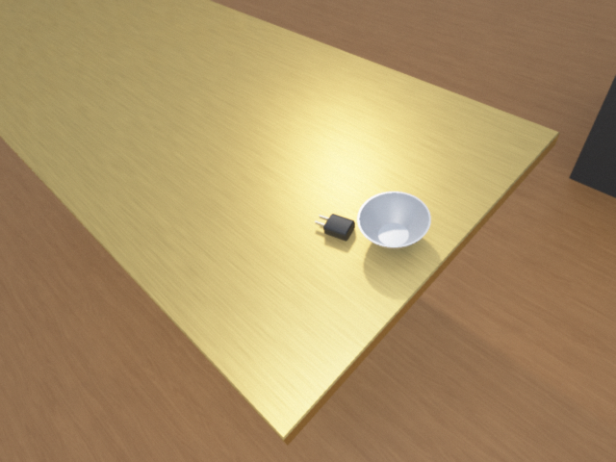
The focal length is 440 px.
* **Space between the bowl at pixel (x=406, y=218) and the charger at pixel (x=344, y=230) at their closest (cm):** 1.9 centimetres
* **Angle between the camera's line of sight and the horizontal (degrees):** 51°
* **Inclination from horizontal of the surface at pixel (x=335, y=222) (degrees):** 1°
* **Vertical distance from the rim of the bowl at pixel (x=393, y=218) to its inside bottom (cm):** 3.7 centimetres
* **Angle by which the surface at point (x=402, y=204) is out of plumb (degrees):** 34°
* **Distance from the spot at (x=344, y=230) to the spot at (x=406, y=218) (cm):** 9.2 centimetres
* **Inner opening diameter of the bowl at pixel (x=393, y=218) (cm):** 9.4 centimetres
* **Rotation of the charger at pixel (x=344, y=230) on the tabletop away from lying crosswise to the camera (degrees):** 30°
